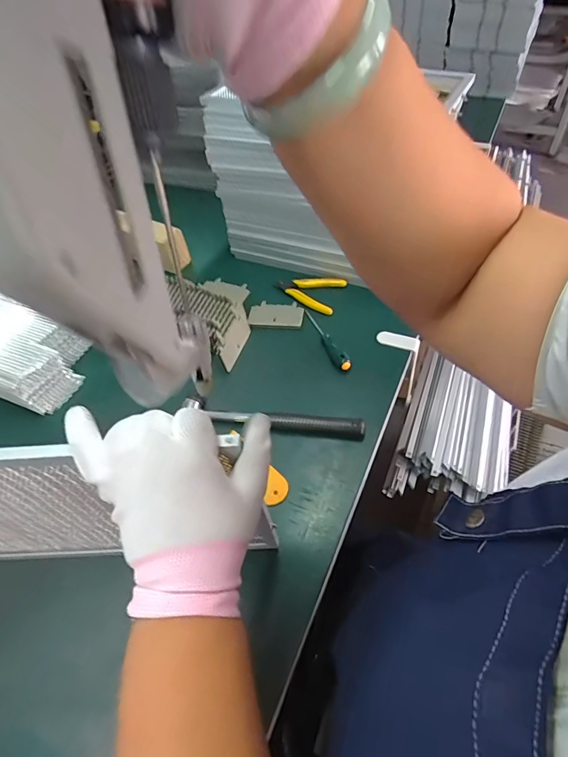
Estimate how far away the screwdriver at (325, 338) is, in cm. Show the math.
Opposite edges: (305, 313), (351, 367)
Real size across the view ≈ 10.4 cm
Size in pixels = √((351 − 305)² + (367 − 313)²) = 71 px
Focal length ≈ 400 px
Distance from the camera = focal length × real size / size in pixels = 400 × 10.4 / 71 = 58.6 cm
